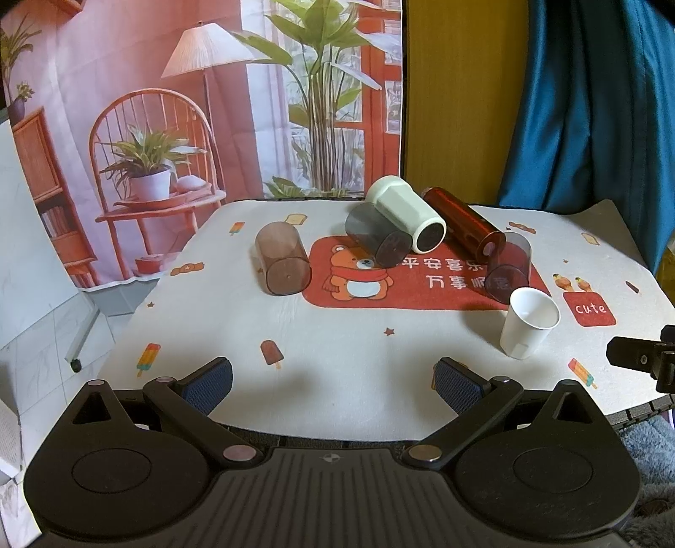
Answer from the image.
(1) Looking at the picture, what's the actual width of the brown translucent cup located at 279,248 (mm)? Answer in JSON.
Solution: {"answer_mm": 58}
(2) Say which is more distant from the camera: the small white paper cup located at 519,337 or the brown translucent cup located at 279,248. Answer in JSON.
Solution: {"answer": "brown translucent cup"}
